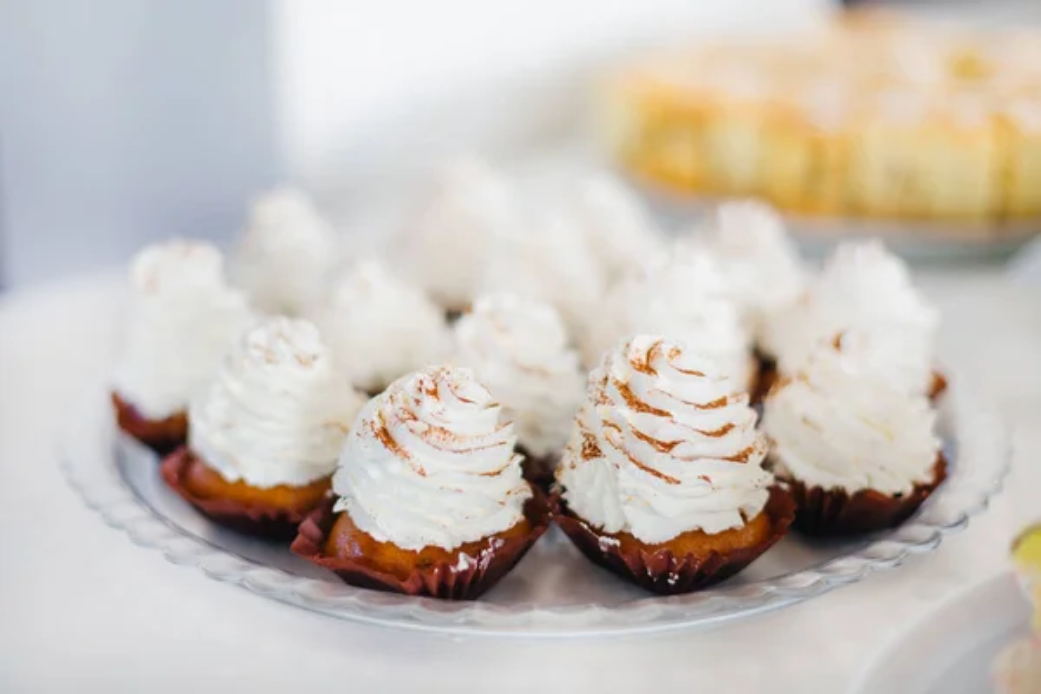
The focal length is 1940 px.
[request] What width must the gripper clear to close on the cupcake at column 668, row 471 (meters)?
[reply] 0.074 m, roughly.
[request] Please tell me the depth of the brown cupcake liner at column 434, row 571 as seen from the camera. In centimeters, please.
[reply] The depth is 55.0 cm.
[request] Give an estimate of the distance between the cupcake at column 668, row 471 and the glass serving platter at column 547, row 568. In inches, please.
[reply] The distance is about 2.2 in.
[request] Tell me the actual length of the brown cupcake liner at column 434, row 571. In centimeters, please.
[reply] That's around 7.1 cm.
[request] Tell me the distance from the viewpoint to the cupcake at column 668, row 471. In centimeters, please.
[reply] Maybe 55.4 cm.
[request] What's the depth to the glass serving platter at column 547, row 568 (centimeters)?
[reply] Estimated at 58.6 cm.
